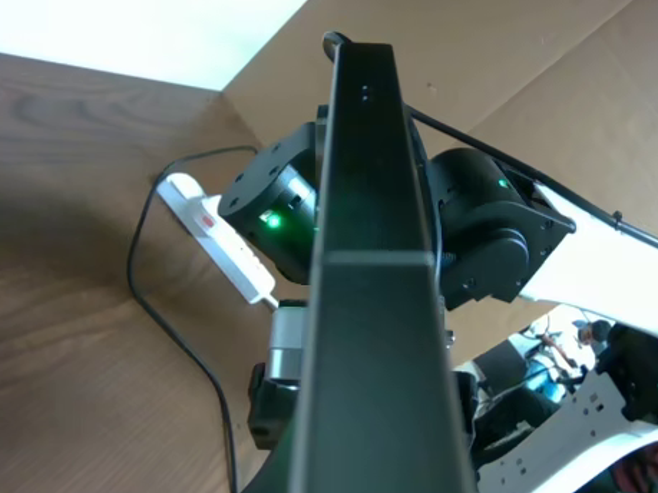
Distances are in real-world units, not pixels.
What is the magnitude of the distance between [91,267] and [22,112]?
0.684ft

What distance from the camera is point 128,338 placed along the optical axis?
18.36 inches

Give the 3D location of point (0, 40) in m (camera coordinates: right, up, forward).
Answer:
(-0.379, 0.239, 0.576)

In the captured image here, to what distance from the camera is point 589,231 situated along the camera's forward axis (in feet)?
0.831

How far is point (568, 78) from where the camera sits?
0.829 m

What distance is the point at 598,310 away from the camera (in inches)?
11.21

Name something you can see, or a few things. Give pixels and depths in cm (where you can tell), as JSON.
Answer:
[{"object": "phone", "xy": [370, 274]}, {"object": "cardboard sheet", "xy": [599, 116], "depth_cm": 82.7}]

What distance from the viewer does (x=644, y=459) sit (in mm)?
400

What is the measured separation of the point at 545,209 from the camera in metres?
0.244

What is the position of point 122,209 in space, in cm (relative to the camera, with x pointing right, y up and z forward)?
(-24.3, 4.3, 57.7)

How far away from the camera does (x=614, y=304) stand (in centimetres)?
28.3

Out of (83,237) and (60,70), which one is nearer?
(83,237)

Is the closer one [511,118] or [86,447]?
[86,447]

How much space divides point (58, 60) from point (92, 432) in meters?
0.519

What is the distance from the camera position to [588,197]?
2.831ft

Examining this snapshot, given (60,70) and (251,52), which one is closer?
(60,70)

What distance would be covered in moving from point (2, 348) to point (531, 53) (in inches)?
35.23

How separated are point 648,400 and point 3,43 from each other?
76.2cm
